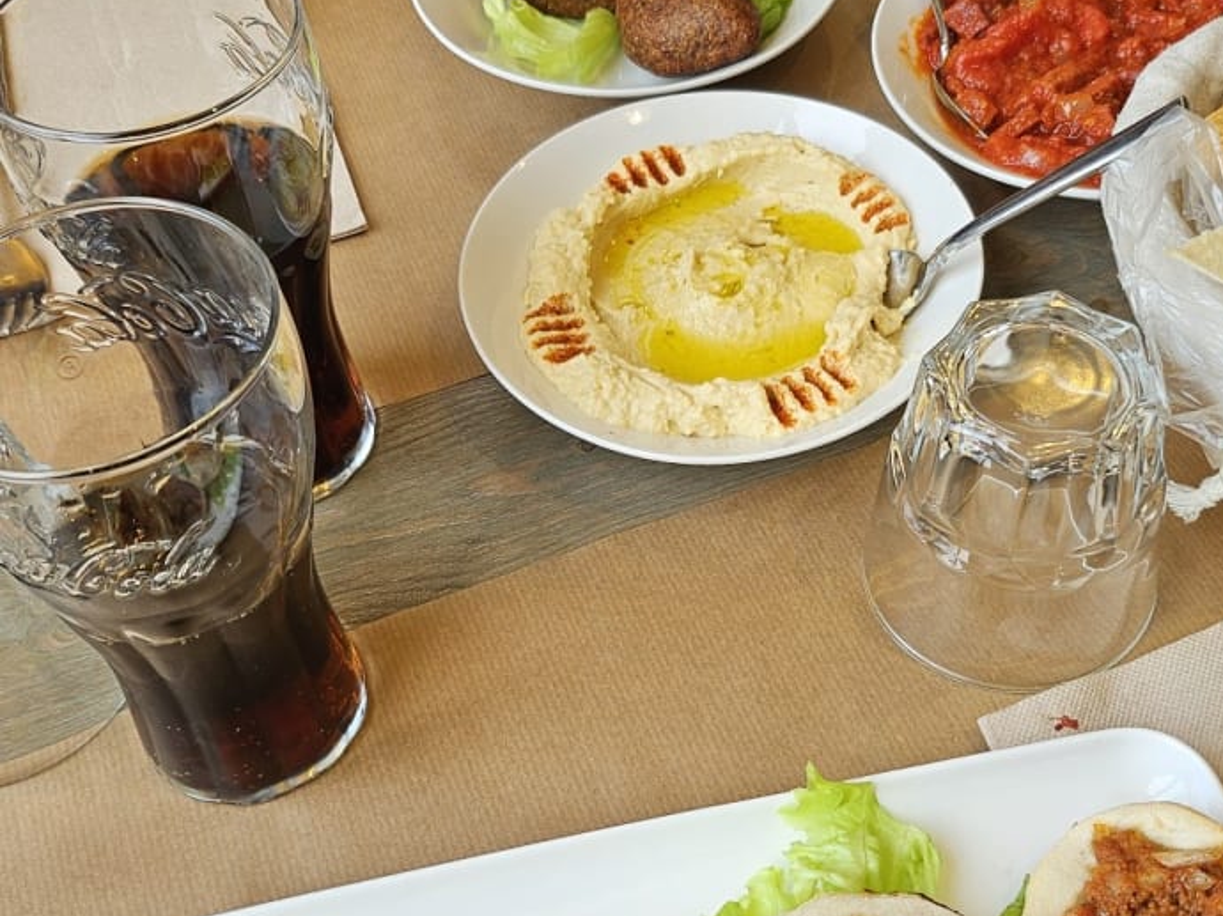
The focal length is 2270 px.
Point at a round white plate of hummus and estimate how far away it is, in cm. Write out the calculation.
Pixel: (711, 275)
Edge pixels: (459, 302), (979, 250)
Size in the image = √((979 − 459)² + (302 − 250)²) = 523 px
Real size ≈ 18.1 cm
Distance from the camera = focal length × real size / size in the image = 2270 × 18.1 / 523 = 78.6 cm
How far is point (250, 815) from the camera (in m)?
0.669
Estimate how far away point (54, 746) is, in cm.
68.5
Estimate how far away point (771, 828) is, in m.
0.641
